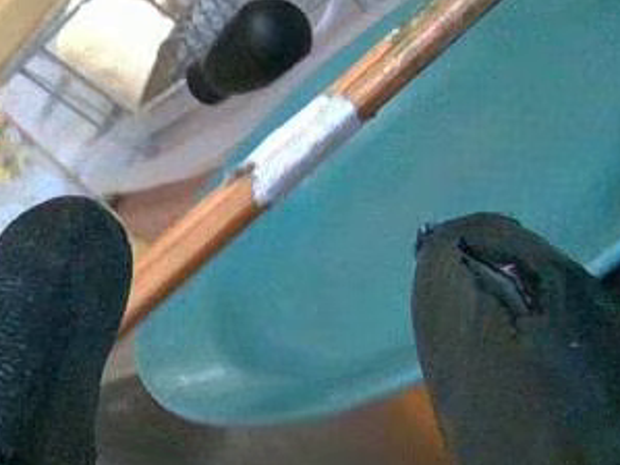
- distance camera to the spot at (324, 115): 162 mm
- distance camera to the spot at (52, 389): 69 mm
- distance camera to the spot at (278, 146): 162 mm
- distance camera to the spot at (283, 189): 163 mm
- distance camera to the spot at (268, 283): 311 mm
